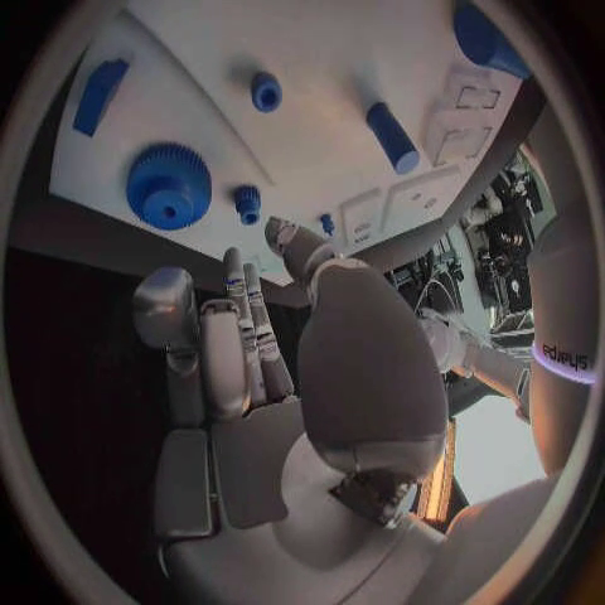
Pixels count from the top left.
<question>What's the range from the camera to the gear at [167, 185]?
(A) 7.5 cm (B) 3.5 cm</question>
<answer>(A) 7.5 cm</answer>
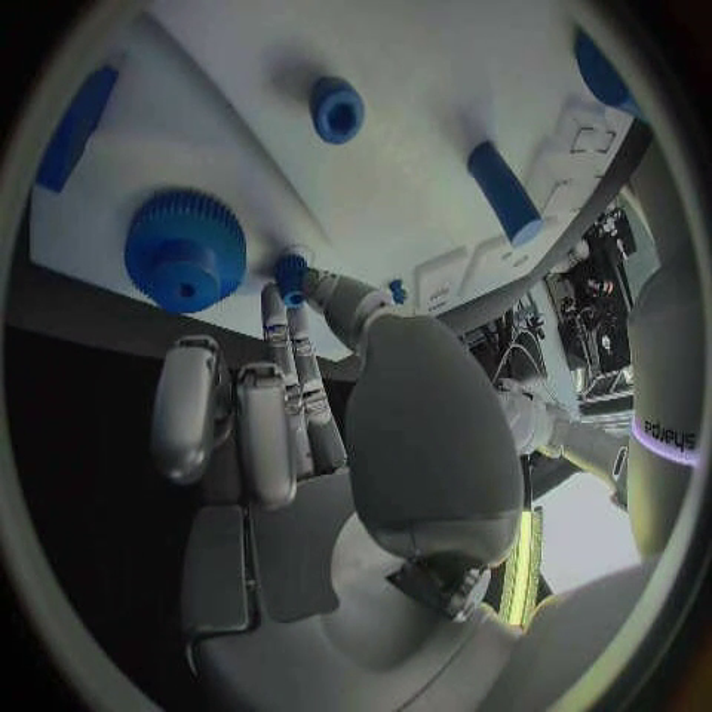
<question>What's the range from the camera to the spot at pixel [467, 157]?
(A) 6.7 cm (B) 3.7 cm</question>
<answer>(A) 6.7 cm</answer>
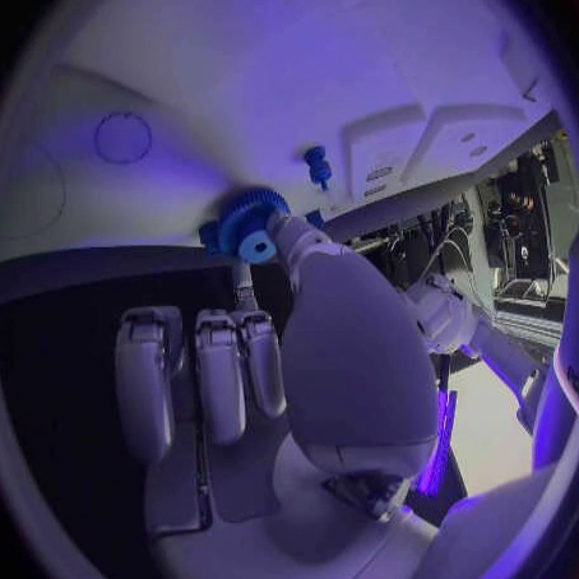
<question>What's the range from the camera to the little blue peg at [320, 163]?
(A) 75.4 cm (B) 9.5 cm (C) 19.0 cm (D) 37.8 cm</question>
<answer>(B) 9.5 cm</answer>
